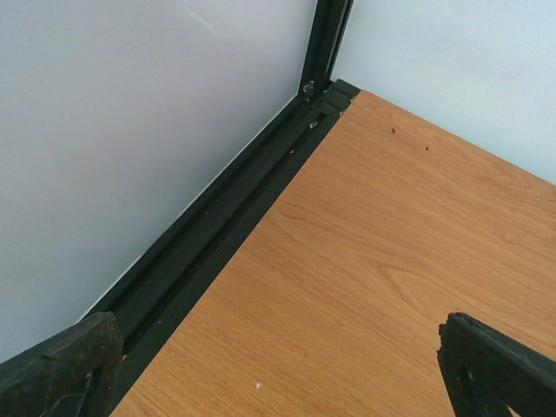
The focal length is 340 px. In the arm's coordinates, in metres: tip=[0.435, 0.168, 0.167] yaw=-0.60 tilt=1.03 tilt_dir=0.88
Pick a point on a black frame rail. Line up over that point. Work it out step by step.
Black frame rail: pixel (218, 226)
Going straight down, the gripper lands at: (244, 393)
Gap right in the picture ≈ -0.030 m
Gap up in the picture ≈ 0.134 m
Picture right, in the arm's axes = (cos(yaw), sin(yaw)) = (cos(-0.60), sin(-0.60)) = (0.825, -0.565)
Picture up, in the arm's axes = (-sin(yaw), cos(yaw)) = (0.565, 0.825)
Move = gap right × picture right + gap up × picture up = -0.030 × (0.825, -0.565) + 0.134 × (0.565, 0.825) = (0.051, 0.128) m
Goal = tip + move = (0.435, 0.168) + (0.051, 0.128) = (0.486, 0.296) m
Distance to move = √(0.051² + 0.128²) = 0.138 m
Lined up already (within 0.02 m)? 0.138 ≥ 0.02, so no
